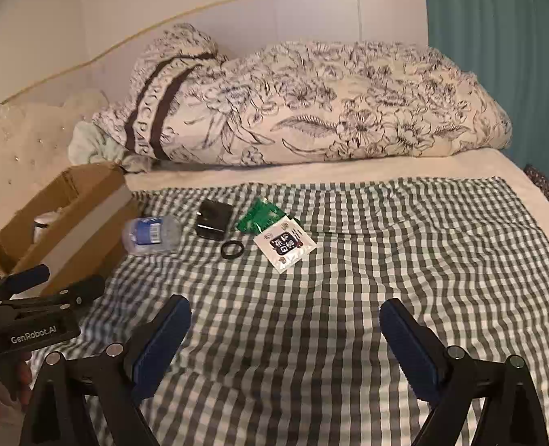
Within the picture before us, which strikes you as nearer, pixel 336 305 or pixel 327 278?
pixel 336 305

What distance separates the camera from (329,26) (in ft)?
2.872

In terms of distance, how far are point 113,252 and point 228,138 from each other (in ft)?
1.073

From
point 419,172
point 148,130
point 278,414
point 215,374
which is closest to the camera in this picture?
point 278,414

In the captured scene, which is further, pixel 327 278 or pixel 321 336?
pixel 327 278

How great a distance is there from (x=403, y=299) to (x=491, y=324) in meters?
0.122

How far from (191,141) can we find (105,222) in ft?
0.891

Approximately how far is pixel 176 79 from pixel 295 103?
319 millimetres

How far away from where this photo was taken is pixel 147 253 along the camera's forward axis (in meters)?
0.379

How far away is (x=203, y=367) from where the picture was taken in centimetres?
22.5

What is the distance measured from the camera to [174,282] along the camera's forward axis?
0.323 m

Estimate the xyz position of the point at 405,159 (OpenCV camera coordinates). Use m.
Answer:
(0.296, -0.146, 0.501)

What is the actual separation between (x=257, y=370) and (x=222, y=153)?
44.6 centimetres

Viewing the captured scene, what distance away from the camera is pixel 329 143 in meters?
0.492

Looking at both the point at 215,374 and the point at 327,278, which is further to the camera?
the point at 327,278

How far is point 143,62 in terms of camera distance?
2.279 feet

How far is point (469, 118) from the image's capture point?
0.450 meters

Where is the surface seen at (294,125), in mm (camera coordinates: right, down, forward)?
(40, -202, 491)

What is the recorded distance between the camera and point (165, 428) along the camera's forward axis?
16.5 centimetres

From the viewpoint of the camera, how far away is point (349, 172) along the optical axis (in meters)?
0.493

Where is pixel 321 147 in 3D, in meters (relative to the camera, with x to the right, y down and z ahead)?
(0.097, -0.159, 0.499)

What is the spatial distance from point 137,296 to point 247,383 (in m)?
0.204

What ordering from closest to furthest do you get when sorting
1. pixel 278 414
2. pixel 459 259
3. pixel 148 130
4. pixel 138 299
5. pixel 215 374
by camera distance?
pixel 278 414, pixel 215 374, pixel 459 259, pixel 138 299, pixel 148 130
